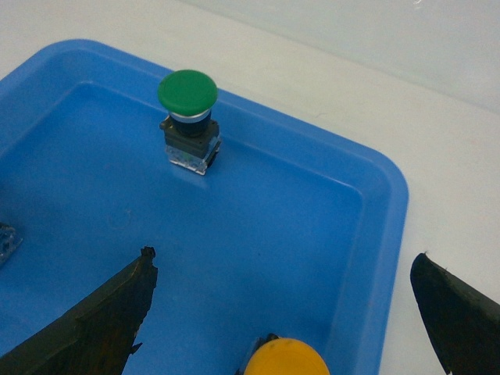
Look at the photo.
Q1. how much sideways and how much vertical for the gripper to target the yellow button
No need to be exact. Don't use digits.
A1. Right zero centimetres, down five centimetres.

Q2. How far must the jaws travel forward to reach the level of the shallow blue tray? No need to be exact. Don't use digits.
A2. Eleven centimetres.

